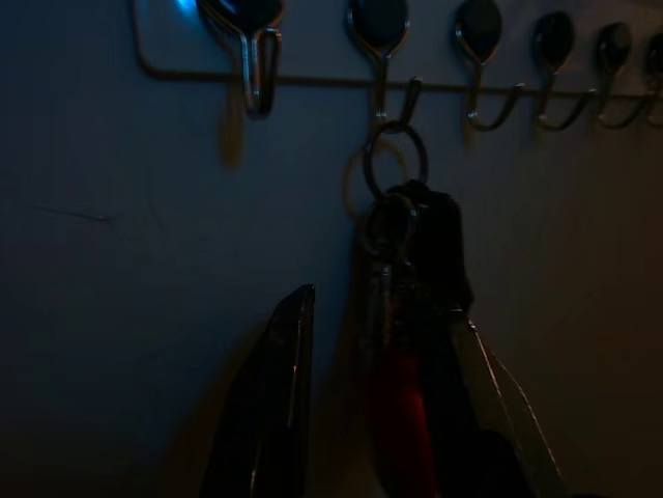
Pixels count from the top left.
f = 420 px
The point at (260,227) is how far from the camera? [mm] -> Seen from the camera, the point at (260,227) lies at a depth of 121mm.
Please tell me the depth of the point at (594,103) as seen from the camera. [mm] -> The depth at the point at (594,103) is 189mm.
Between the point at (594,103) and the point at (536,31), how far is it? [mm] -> The Euclidean distance from the point at (536,31) to the point at (594,103) measures 52mm.
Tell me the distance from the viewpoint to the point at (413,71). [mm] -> The estimated depth of the point at (413,71) from the camera is 135mm.
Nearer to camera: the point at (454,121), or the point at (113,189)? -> Comparing how far the point at (454,121) and the point at (113,189) are from the camera, the nearer is the point at (113,189).
